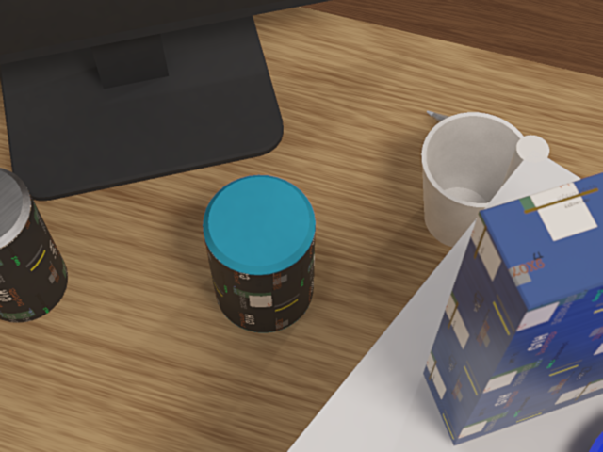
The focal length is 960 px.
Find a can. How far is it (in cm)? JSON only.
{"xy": [261, 251], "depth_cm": 61.4}
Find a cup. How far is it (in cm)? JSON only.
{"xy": [464, 170], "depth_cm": 74.2}
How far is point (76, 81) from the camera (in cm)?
79.9
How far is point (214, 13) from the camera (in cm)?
73.2
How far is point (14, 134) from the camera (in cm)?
77.4
